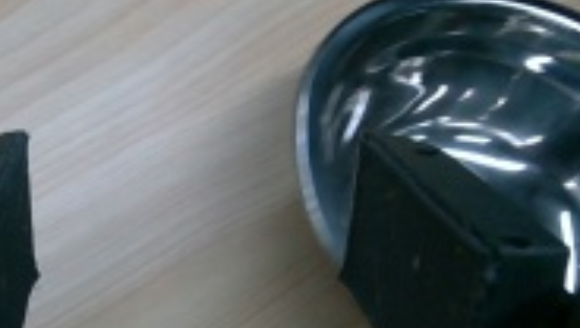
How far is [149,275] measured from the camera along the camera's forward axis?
0.198 meters

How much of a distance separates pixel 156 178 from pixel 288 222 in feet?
0.147

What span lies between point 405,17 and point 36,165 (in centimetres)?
12.1

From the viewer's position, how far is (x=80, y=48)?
0.232 metres

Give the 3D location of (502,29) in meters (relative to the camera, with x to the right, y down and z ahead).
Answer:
(0.063, -0.041, 0.230)

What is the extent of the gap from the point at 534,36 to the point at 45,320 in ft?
0.560

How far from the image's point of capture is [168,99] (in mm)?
233

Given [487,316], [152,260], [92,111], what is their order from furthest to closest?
1. [92,111]
2. [152,260]
3. [487,316]

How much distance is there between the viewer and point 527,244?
0.275 feet

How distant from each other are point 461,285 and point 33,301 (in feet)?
0.442

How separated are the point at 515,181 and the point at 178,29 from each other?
0.124 meters

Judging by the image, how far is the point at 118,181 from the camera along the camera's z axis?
8.29 inches

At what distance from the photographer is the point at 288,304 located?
0.209m

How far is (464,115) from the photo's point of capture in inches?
9.18

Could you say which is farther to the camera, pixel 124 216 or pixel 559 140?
pixel 559 140

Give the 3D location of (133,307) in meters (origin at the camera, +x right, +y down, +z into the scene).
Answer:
(-0.045, 0.041, 0.191)

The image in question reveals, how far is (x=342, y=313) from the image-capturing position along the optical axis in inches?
8.40

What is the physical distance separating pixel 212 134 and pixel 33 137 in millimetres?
60

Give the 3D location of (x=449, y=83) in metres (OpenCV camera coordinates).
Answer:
(0.048, -0.025, 0.232)

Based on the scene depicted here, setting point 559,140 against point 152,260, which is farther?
point 559,140

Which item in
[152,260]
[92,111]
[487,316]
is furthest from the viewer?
[92,111]

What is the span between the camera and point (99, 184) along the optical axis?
0.208 metres

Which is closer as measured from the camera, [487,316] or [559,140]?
[487,316]
